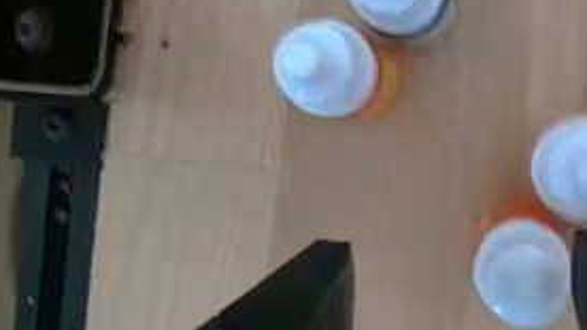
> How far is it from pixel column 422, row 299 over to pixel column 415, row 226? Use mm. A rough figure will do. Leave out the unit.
17
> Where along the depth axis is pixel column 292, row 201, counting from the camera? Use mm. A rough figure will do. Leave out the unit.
163
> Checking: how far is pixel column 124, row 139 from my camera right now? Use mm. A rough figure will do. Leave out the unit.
174
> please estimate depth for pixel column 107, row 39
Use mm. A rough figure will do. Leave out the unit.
164
